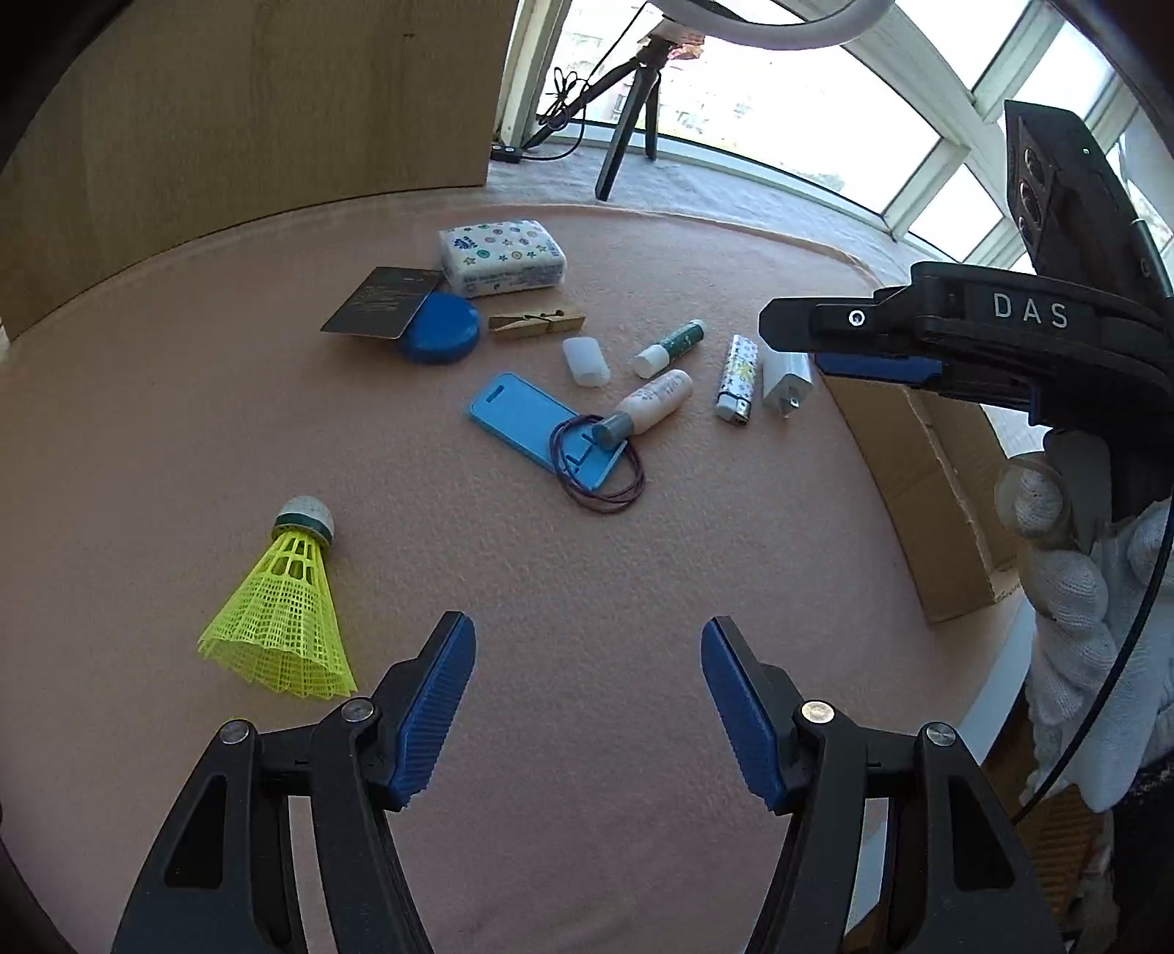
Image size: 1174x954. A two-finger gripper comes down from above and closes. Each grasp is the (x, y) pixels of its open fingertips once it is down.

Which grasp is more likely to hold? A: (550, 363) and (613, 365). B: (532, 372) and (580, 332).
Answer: A

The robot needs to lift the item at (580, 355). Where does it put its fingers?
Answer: [[549, 368], [616, 363]]

